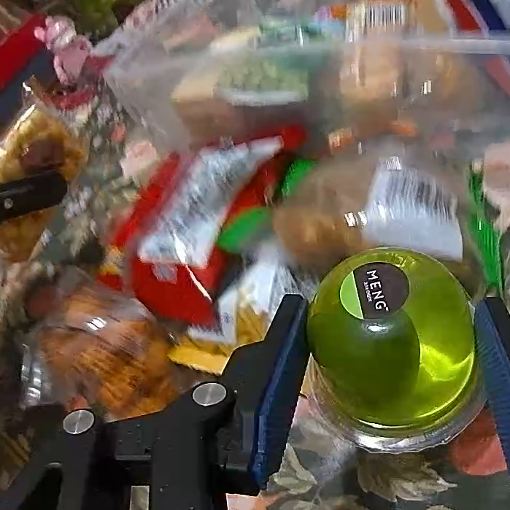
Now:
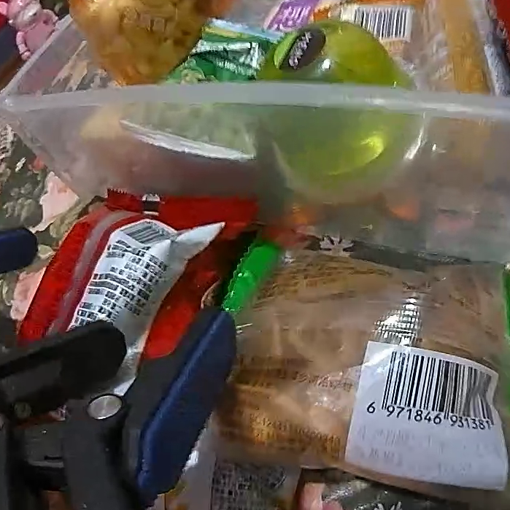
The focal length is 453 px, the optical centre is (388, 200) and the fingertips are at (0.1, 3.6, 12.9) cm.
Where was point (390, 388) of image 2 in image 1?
[389, 195]
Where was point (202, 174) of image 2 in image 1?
[265, 118]
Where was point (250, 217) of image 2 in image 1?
[299, 144]
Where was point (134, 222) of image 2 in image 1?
[214, 154]
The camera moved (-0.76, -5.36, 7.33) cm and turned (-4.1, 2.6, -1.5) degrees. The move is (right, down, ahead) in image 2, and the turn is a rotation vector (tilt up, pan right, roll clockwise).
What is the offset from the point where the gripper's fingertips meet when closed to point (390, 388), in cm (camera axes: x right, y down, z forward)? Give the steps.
Same point in image 1: (389, 195)
Lens distortion: large, but it has little effect on this depth
With the camera's turn undone = (389, 195) rotated by (4.1, -2.6, 1.5) degrees = (369, 162)
Parallax in y = 162 − 388 = -226 px
Pixels from centre = 162 − 200 = -38 px
Depth = (focal length × move down − pixels from centre × move ahead) ÷ parallax = (453 × (-5.36) − (-38) × 7.33) ÷ (-226) = (-2428.08 − (-278.54)) ÷ (-226) = -2149.54 ÷ (-226) = 9.5 cm
Right of the camera ≈ 0.0 cm
Down from the camera ≈ 4.2 cm
From the fingertips = (right, down, depth) − fingertips = (0.0, 4.2, 9.5) − (0.1, 3.6, 12.9) = (-0.1, 0.6, -3.4) cm
Is that point where the fingertips would close? maybe
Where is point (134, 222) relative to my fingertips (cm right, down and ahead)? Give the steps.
Same point in image 1: (214, 154)
Lens distortion: too large to triangulate
Depth by eye ≈ 14.3 cm
Right of the camera ≈ -9.1 cm
Down from the camera ≈ 0.8 cm
From the fingertips = (right, down, depth) − fingertips = (-9.1, 0.8, 14.3) − (0.1, 3.6, 12.9) = (-9.2, -2.8, 1.4) cm
Is that point where the fingertips would close? no
